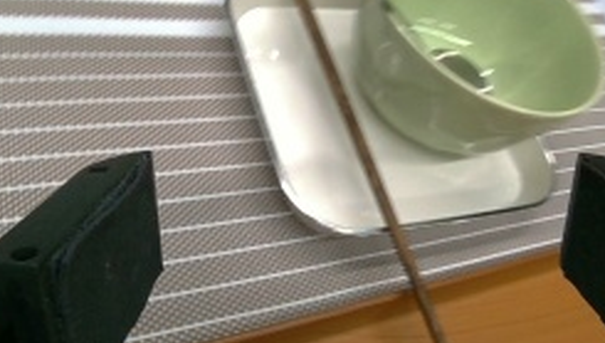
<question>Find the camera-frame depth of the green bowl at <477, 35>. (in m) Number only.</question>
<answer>0.291</answer>
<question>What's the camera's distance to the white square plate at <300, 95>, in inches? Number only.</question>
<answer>10.3</answer>
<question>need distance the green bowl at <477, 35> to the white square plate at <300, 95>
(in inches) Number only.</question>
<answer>4.3</answer>
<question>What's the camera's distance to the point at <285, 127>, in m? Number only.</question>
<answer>0.247</answer>
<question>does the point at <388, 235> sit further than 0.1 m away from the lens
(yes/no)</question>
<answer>yes</answer>
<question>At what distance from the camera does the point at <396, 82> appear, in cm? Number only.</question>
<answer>22.6</answer>
